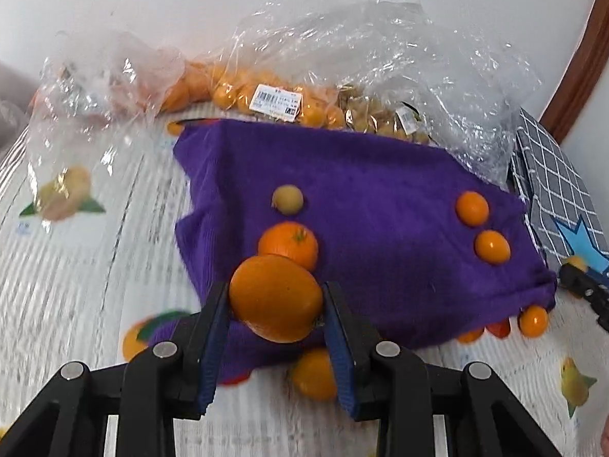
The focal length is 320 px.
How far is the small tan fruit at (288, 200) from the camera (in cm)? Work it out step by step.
Physical size ≈ 2.7 cm
Opposite edges: (271, 200), (304, 200)
Size in pixels = 304 - 271 = 33 px
Depth = focal length × physical size / size in pixels = 320 × 2.7 / 33 = 26.2 cm
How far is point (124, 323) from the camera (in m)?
0.18
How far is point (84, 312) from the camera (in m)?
0.18
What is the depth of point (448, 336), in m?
0.20
